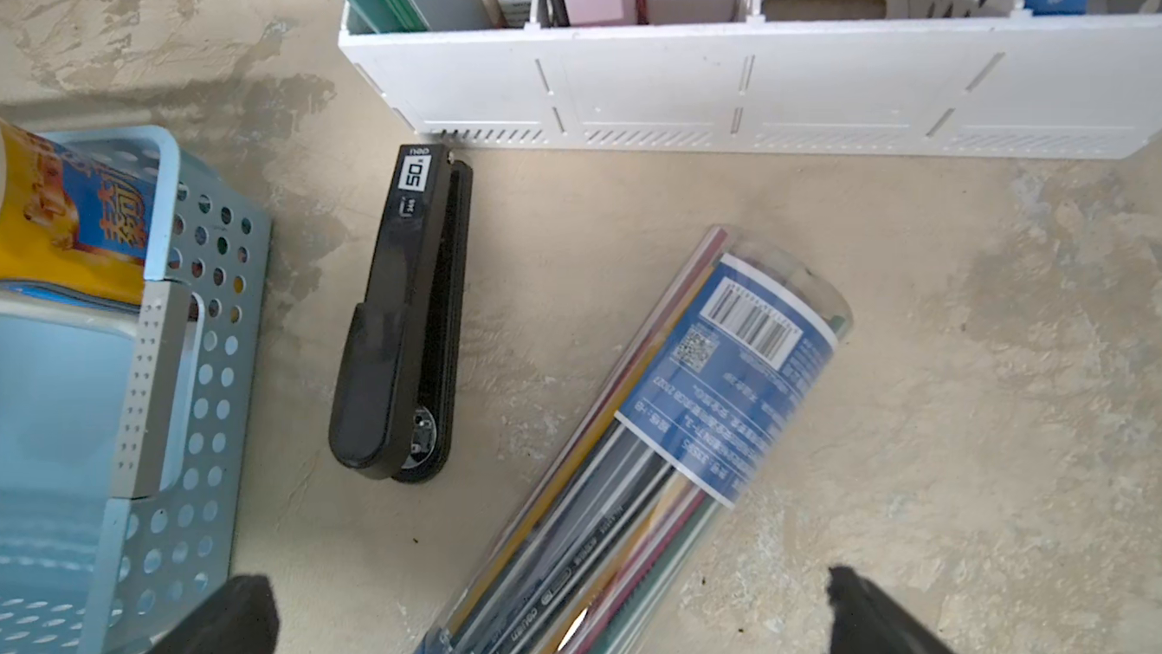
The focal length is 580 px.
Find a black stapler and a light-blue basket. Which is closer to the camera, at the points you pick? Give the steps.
Black stapler: at (397, 372), depth ~ 24.2 cm
Light-blue basket: at (57, 575), depth ~ 31.0 cm
Compare the depths: 24.2 < 31.0
Closer to the camera: black stapler
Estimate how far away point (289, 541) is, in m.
0.292
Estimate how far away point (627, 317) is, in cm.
28.3
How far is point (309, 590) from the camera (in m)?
0.285
